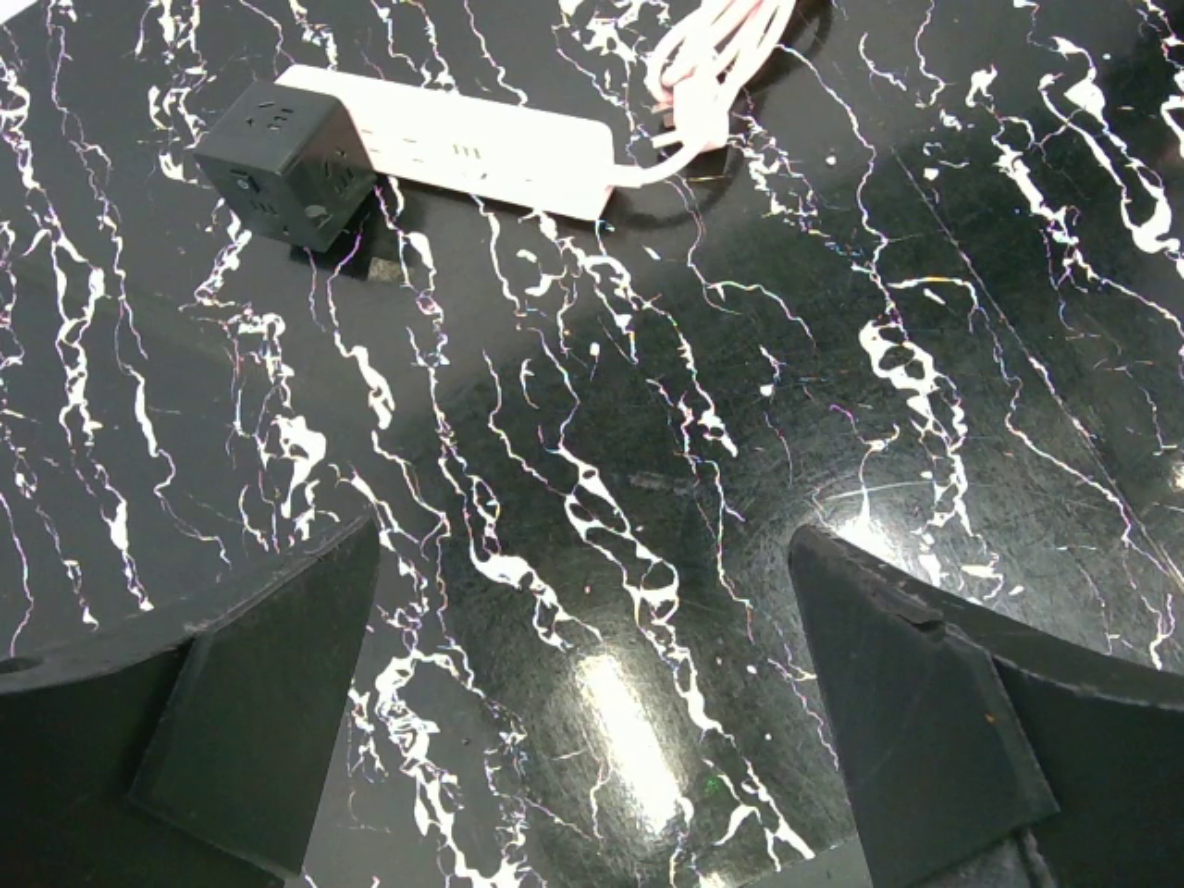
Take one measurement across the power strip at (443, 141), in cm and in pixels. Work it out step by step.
Physical size ≈ 4.9 cm
Opposite edges: (435, 184), (453, 93)
Size in pixels = sqrt((453 - 435)^2 + (184 - 93)^2) = 93 px
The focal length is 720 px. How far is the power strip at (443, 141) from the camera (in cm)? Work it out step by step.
Distance = focal length * physical size / size in pixels = 720 * 4.9 / 93 = 37.9 cm
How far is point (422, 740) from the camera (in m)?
0.359
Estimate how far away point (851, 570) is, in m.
0.117
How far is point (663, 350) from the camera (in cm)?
37.0
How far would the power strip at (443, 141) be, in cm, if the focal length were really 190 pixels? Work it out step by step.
Distance = focal length * physical size / size in pixels = 190 * 4.9 / 93 = 10.0 cm
